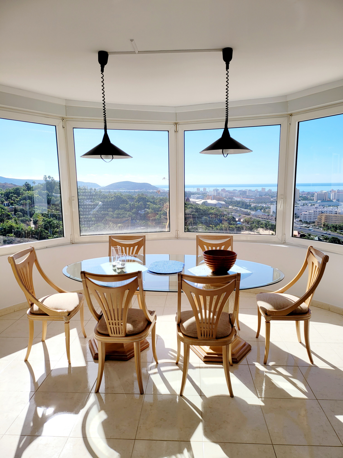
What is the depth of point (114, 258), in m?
2.684
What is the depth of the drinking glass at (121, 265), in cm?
265.4
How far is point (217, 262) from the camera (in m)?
2.488
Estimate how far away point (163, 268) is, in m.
2.762
